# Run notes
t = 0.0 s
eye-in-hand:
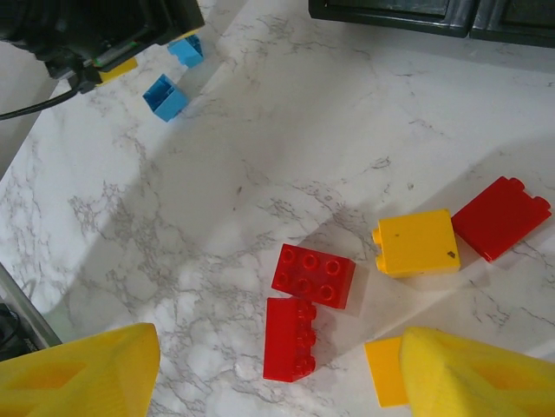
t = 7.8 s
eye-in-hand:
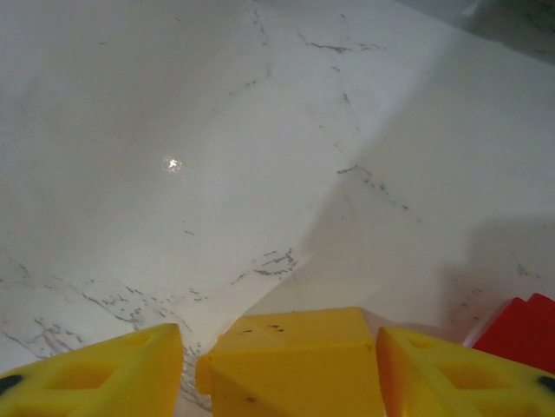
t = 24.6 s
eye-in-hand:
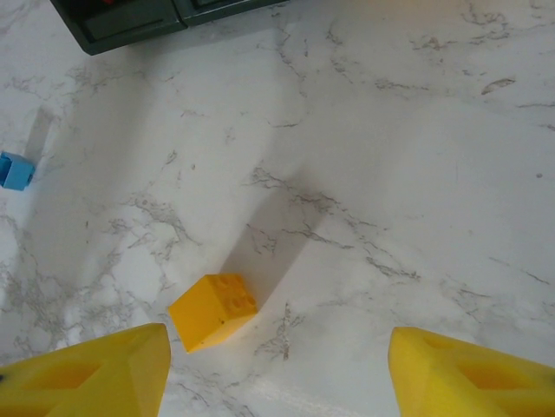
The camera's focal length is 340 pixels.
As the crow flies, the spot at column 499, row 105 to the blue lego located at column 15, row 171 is 17.1 in.
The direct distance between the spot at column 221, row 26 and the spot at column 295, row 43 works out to 2.9 in.
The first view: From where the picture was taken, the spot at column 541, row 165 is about 7.8 in away.
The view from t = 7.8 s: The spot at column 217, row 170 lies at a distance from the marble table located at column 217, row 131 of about 0.5 in.
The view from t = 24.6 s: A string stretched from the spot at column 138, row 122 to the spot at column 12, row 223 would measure 8.6 in.
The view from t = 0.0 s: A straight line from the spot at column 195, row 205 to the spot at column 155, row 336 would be 8.6 in long.
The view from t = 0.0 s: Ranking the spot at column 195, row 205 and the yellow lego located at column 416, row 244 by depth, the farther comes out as the spot at column 195, row 205.
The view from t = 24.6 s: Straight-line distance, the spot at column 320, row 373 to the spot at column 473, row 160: 5.7 in.
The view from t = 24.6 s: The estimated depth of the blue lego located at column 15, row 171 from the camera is 14.1 in.
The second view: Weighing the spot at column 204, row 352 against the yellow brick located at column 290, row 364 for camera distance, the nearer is the yellow brick located at column 290, row 364.
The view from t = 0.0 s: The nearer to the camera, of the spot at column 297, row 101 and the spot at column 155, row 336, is the spot at column 155, row 336.
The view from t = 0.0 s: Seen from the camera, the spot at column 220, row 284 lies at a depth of 10.7 in.
